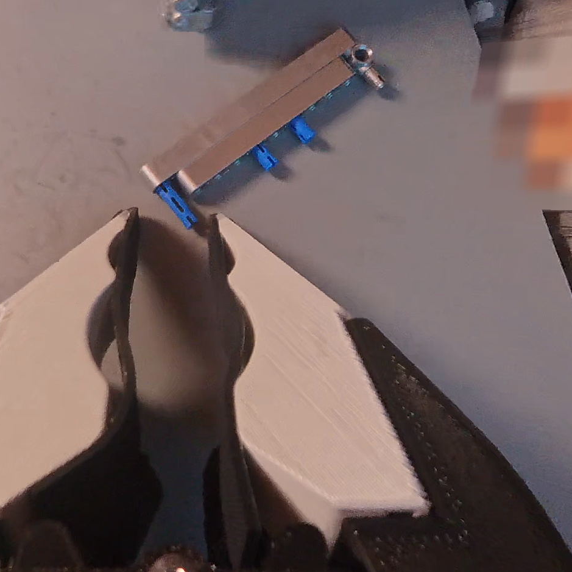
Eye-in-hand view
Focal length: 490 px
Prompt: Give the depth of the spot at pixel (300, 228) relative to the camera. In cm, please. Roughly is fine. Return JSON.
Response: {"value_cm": 16}

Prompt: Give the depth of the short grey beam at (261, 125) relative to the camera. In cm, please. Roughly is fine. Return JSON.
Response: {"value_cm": 16}

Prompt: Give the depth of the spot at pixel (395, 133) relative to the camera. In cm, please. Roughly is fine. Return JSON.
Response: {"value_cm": 18}

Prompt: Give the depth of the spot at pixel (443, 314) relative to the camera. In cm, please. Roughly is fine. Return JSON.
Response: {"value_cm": 17}

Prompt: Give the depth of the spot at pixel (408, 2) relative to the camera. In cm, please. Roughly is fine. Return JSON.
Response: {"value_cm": 19}

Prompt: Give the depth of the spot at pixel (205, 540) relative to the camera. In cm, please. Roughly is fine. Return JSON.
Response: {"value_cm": 14}

